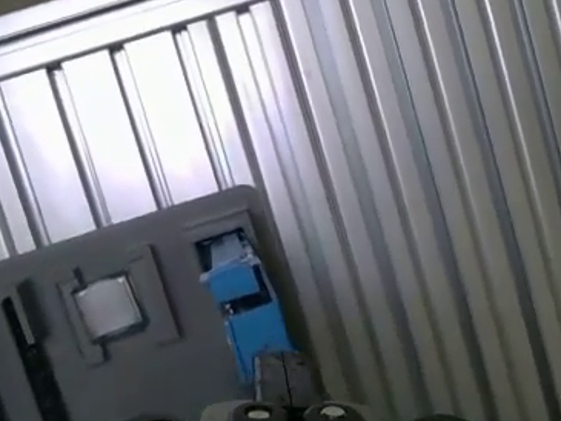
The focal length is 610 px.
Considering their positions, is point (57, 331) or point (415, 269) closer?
point (57, 331)

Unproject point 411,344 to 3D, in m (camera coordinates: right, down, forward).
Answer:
(0.082, 0.085, 0.390)

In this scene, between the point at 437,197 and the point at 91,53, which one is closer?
the point at 91,53

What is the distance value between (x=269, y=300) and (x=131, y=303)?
15.8 cm

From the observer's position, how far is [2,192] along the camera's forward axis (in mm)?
358

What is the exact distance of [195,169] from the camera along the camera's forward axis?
1.204 feet

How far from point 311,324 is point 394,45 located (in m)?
0.180

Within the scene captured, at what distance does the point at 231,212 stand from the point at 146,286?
67 mm

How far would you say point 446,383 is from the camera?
0.394 meters

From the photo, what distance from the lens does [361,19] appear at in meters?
0.367

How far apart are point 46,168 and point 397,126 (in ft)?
0.704

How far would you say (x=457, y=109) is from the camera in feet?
1.238

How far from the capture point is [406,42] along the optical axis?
371 millimetres

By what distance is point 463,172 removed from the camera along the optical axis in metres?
0.383

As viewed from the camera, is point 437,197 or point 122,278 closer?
point 122,278

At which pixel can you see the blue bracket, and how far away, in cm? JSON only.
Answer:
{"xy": [240, 295], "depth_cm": 21.1}

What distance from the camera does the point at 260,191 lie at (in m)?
0.373

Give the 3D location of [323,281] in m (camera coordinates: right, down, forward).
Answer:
(0.026, 0.044, 0.381)
